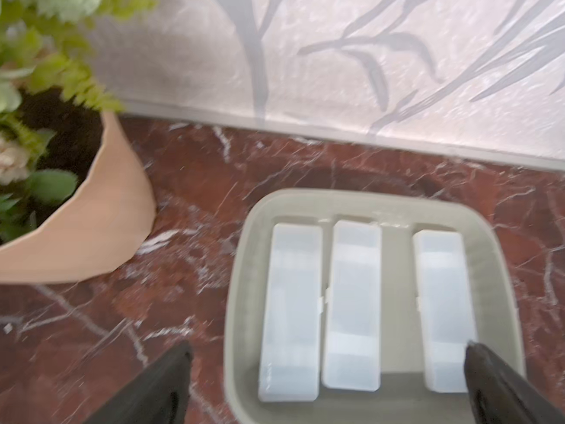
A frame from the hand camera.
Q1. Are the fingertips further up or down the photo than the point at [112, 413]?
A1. Up

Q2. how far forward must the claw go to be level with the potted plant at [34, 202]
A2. 16.2 cm

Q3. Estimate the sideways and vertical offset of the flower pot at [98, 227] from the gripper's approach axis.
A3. Left by 20.9 cm, down by 5.8 cm

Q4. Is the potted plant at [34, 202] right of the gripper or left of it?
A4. Left

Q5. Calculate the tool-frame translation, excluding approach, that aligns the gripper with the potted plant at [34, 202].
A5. Left by 25.4 cm, down by 3.2 cm

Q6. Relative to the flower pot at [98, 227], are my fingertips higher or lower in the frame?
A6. Lower

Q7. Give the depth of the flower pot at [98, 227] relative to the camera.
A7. 26.7 cm

